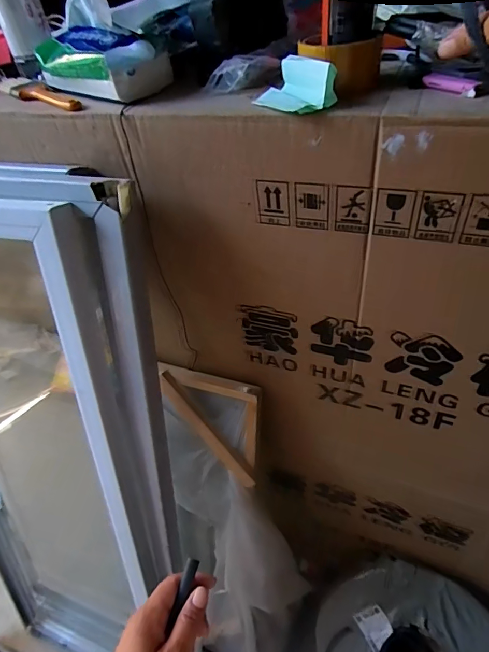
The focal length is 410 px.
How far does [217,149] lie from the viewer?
0.463m

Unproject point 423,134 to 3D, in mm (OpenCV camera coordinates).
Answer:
(167, -178, 383)

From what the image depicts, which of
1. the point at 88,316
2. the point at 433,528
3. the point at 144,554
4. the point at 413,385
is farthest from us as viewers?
the point at 433,528

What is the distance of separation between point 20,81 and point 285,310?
1.652ft

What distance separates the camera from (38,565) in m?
1.503

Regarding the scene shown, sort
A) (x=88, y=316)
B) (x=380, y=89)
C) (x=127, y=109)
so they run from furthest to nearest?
(x=88, y=316), (x=127, y=109), (x=380, y=89)

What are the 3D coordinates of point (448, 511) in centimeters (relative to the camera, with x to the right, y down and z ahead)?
(42.2, 38.3, 85.2)

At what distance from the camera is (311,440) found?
878 mm

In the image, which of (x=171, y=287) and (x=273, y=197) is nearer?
(x=273, y=197)

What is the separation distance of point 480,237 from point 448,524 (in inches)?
26.97

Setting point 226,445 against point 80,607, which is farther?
point 80,607

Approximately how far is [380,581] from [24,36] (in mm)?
1309

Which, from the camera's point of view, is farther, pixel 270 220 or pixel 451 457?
pixel 451 457

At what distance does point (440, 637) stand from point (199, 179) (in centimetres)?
117.3

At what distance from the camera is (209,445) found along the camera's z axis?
819 mm

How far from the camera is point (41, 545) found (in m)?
1.504

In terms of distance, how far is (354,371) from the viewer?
654 mm

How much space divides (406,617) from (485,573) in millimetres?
231

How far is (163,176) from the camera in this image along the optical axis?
0.513 metres

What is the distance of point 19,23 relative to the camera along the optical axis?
0.573 m

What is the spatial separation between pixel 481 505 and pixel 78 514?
4.563 ft

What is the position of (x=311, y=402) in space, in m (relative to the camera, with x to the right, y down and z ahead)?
(0.136, 0.156, 0.836)

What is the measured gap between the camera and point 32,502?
1.498 metres
